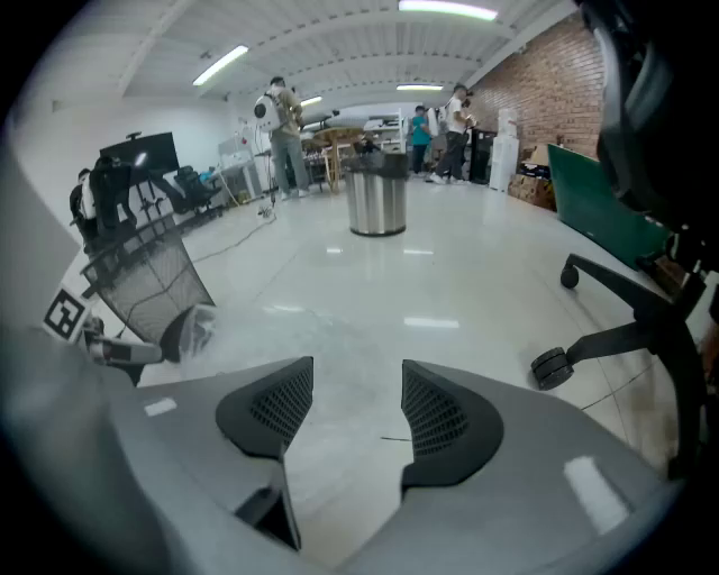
Q1. What's the camera depth reading for the surface at (x=373, y=418)? A rough figure will do.
A1. Around 19 cm.

Q2. What's the camera depth reading for the surface at (x=389, y=282)? A rough figure will do.
A2. Around 43 cm.

Q3. What's the camera depth reading for the surface at (x=266, y=160)? A rough figure will do.
A3. Around 393 cm.

Q4. What's the camera depth reading for the surface at (x=244, y=233)? A rough figure will do.
A4. Around 97 cm.

Q5. What's the camera depth reading for the surface at (x=356, y=392)? A rough figure will do.
A5. Around 22 cm.

